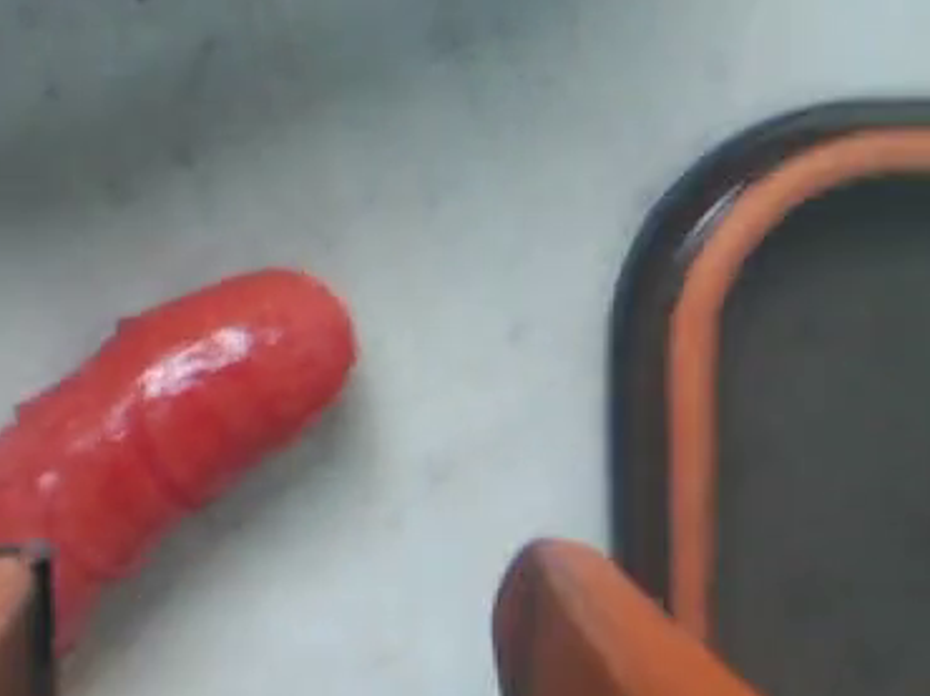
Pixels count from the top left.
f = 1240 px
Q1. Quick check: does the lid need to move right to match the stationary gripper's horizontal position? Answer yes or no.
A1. no

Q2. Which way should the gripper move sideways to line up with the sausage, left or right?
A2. left

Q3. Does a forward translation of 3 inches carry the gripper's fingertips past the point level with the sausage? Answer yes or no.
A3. yes

